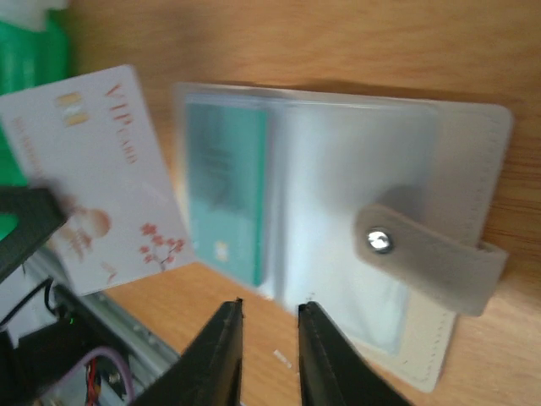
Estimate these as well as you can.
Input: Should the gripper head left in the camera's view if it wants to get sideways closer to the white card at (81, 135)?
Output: yes
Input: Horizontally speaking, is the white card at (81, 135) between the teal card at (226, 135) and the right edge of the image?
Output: no
